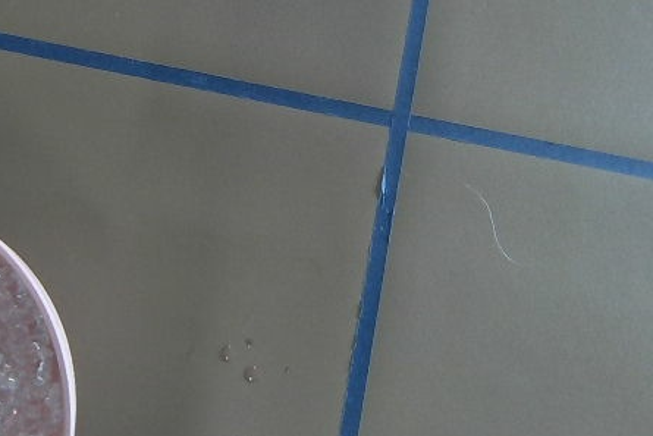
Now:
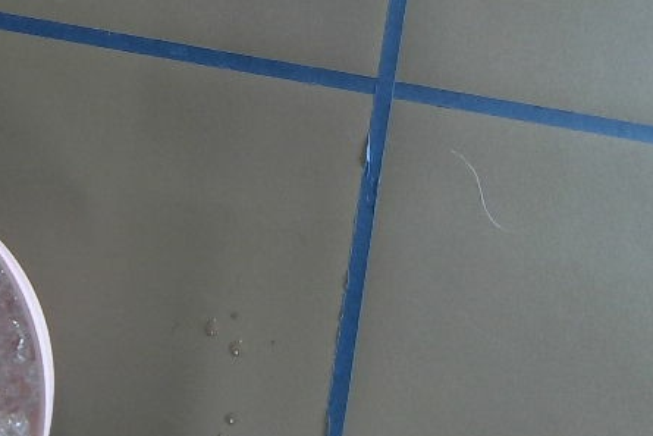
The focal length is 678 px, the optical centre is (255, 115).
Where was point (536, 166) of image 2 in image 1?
[547, 201]
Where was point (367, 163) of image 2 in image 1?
[382, 195]
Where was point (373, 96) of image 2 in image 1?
[389, 128]
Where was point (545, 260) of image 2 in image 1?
[555, 294]
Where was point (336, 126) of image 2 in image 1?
[352, 158]
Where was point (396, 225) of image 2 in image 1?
[410, 256]
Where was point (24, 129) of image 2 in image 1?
[47, 154]
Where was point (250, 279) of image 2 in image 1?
[265, 306]
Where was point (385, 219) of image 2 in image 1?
[398, 250]
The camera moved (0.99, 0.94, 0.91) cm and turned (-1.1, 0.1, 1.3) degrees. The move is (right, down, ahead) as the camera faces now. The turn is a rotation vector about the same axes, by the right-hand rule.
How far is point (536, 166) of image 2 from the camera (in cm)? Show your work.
Match in image 1: (547, 201)
Lens distortion: small
With the camera's turn undone = (547, 201) rotated by (1.1, -0.1, -1.3) degrees = (547, 181)
Disparity in y = 181 − 166 = 15 px
Pixels from centre = 181 − 115 = 66 px
Depth = (focal length × move down − pixels from centre × move ahead) ÷ disparity = (678 × 0.94 − 66 × 0.91) ÷ 15 = (637.32 − 60.06) ÷ 15 = 577.26 ÷ 15 = 38.5 cm
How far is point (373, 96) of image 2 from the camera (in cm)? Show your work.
Match in image 1: (389, 128)
Lens distortion: small
With the camera's turn undone = (389, 128) rotated by (1.1, -0.1, -1.3) degrees = (388, 112)
Disparity in y = 112 − 96 = 16 px
Pixels from centre = 112 − 115 = -3 px
Depth = (focal length × move down − pixels from centre × move ahead) ÷ disparity = (678 × 0.94 − (-3) × 0.91) ÷ 16 = (637.32 − (-2.73)) ÷ 16 = 640.05 ÷ 16 = 40.0 cm
